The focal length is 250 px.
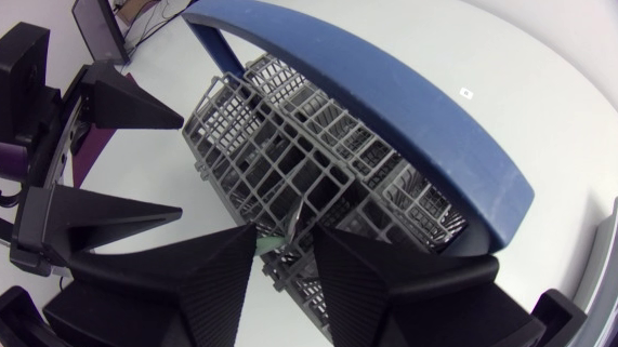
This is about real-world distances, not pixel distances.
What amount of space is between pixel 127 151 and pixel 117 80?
1.258ft

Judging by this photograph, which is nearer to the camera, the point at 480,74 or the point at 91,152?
the point at 480,74

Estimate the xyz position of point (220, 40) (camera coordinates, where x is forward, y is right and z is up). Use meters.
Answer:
(0.163, -0.067, 0.104)

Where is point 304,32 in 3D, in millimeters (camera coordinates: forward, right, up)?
(61, -1, 39)

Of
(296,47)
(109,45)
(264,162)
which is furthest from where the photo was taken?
(109,45)

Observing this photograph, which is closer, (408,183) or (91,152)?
(408,183)

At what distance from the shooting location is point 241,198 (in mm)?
162

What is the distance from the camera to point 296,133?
16.1 centimetres

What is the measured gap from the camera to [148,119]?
153 millimetres

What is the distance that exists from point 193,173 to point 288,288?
0.271m

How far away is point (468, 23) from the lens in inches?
12.34

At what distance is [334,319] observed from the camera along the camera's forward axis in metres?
0.078

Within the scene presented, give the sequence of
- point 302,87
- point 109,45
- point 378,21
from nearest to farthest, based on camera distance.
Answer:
point 302,87 < point 378,21 < point 109,45

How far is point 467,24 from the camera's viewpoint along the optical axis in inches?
12.31

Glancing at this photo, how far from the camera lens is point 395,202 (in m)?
0.135

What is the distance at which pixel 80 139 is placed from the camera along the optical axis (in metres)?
0.520

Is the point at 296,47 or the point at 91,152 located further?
the point at 91,152

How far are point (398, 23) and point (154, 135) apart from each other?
498mm

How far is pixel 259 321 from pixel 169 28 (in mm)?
872

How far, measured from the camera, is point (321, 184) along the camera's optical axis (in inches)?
5.59

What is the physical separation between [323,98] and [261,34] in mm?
113

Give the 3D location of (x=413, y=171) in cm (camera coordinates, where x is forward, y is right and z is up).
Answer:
(13.8, 6.3, 0.1)

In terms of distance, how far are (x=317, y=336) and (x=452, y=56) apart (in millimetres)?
409
